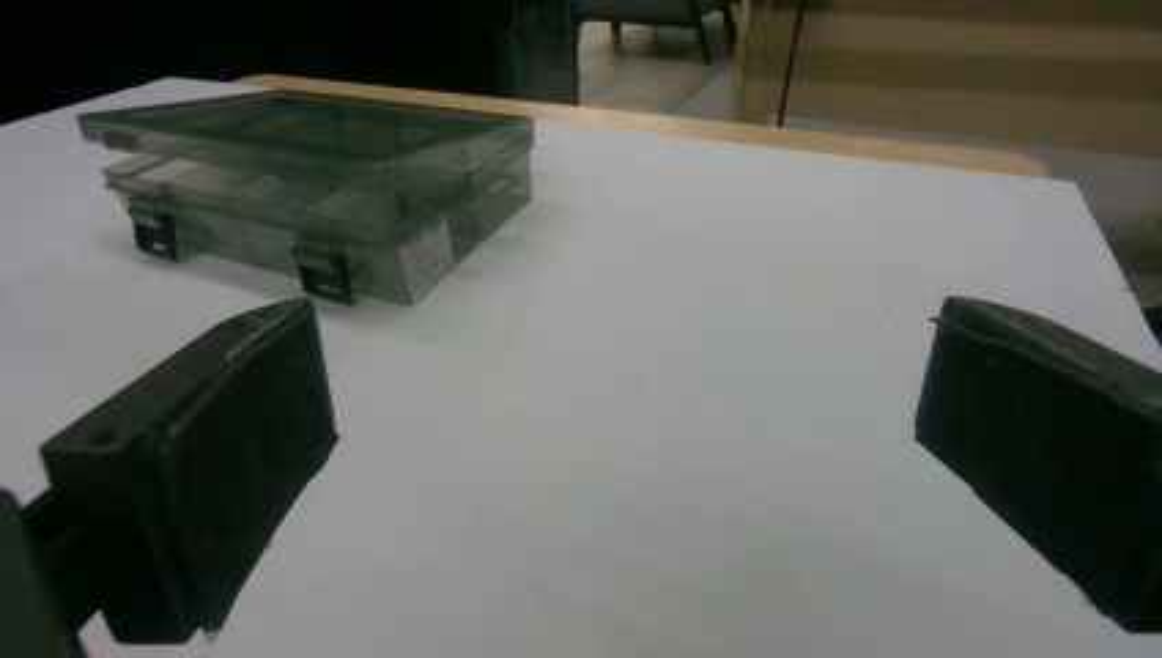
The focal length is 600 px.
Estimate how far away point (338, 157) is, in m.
0.278
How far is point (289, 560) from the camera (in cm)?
17.6
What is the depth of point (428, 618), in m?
0.160
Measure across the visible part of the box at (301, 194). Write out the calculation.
Real size: about 21.2 cm
Endpoints: (104, 172), (505, 217)
Apparent size = sqrt((505 - 104)^2 + (217 - 172)^2) = 404 px
